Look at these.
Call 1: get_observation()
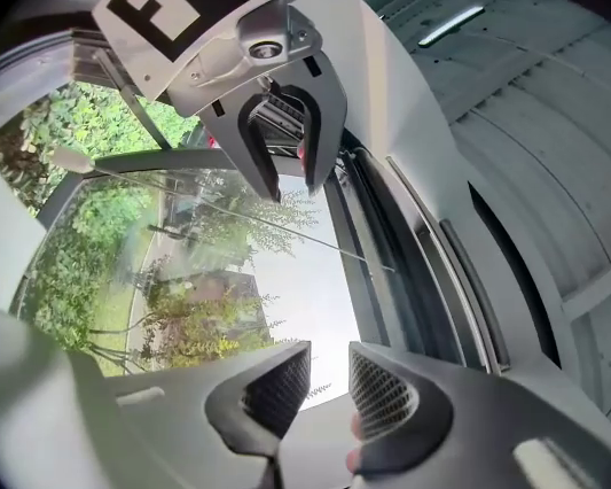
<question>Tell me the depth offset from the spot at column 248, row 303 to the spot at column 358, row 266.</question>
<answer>4.3 centimetres</answer>
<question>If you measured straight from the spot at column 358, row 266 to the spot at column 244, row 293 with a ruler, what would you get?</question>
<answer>18.6 centimetres</answer>
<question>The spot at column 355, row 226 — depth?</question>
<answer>31.3 centimetres</answer>
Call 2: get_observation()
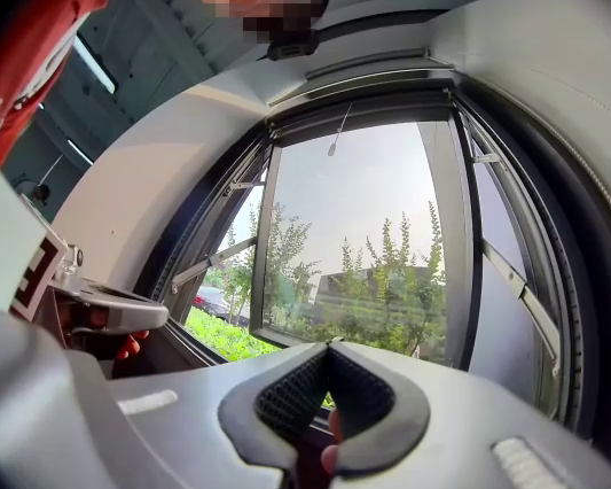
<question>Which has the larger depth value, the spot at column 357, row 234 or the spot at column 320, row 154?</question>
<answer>the spot at column 320, row 154</answer>
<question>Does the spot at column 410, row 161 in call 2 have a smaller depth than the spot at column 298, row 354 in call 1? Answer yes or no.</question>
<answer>no</answer>
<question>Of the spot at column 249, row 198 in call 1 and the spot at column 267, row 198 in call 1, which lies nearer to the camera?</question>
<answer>the spot at column 267, row 198 in call 1</answer>
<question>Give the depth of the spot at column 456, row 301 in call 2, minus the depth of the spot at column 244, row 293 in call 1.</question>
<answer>7.3 centimetres</answer>
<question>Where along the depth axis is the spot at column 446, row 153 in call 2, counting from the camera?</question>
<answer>38.7 centimetres</answer>
